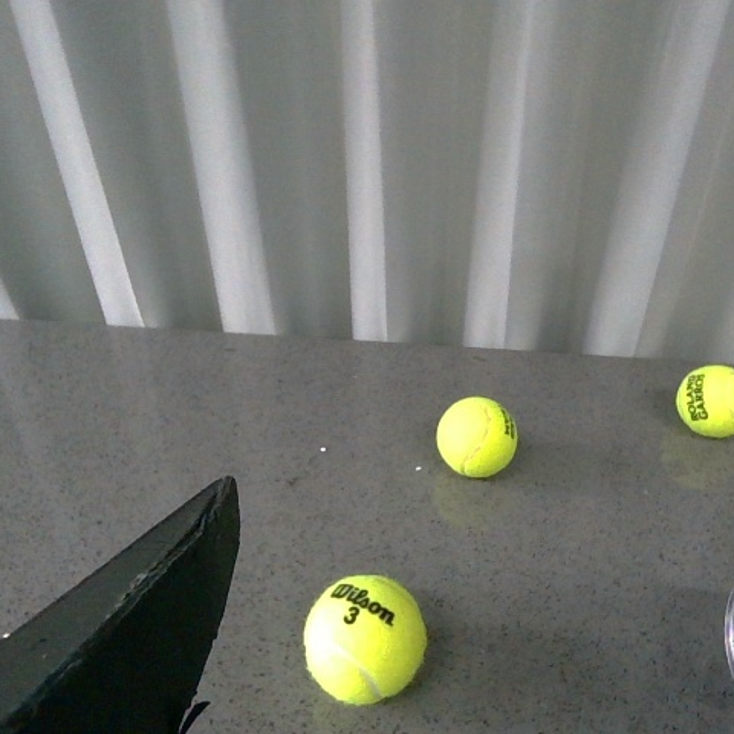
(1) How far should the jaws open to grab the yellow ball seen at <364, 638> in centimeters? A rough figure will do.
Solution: 7 centimetres
